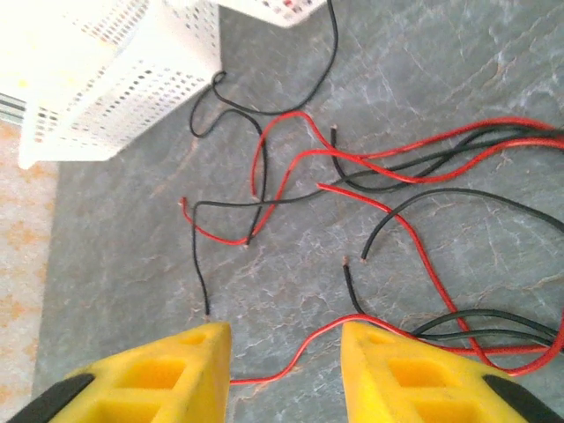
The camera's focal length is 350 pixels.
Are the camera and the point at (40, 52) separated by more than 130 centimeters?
No.
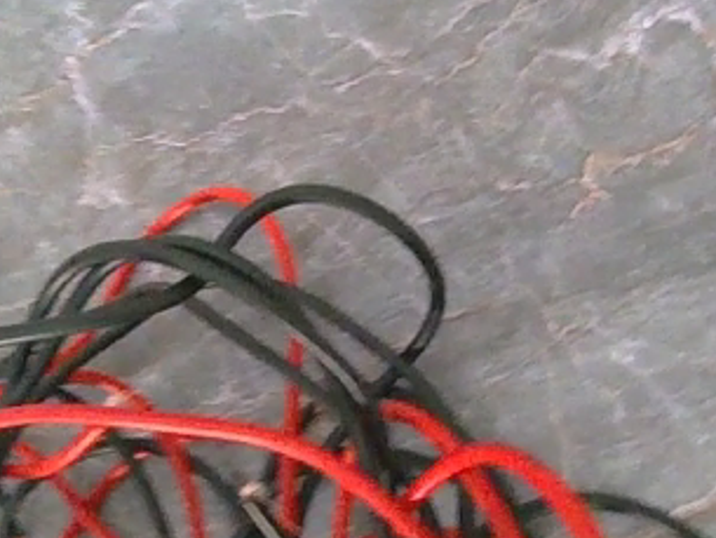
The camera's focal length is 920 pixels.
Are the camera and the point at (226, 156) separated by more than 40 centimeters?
No.
